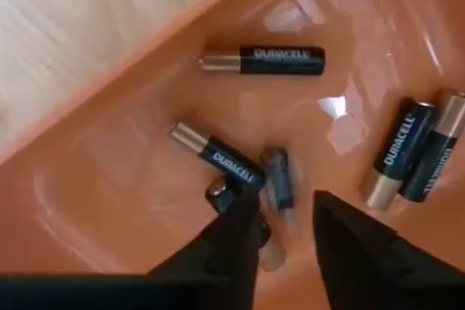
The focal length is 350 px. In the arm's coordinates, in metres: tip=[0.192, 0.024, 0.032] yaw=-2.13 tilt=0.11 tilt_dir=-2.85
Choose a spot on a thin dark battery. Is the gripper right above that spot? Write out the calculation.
Thin dark battery: pixel (278, 179)
Going straight down, the gripper lands at: (275, 151)
Error right in the image ~ 0.002 m
Error up in the image ~ -0.011 m
Image right, in the arm's axes = (cos(yaw), sin(yaw)) = (cos(-2.13), sin(-2.13)) = (-0.531, -0.848)
Image up, in the arm's axes = (-sin(yaw), cos(yaw)) = (0.848, -0.531)
Move = error right * image right + error up * image up = 0.002 * (-0.531, -0.848) + (-0.011) * (0.848, -0.531) = (-0.010, 0.004) m
Target = tip + move = (0.192, 0.024) + (-0.010, 0.004) = (0.182, 0.028) m
Length of the move = sqrt((-0.010)**2 + 0.004**2) = 0.011 m
Lined up (within 0.02 m)? 0.011 < 0.02, so yes
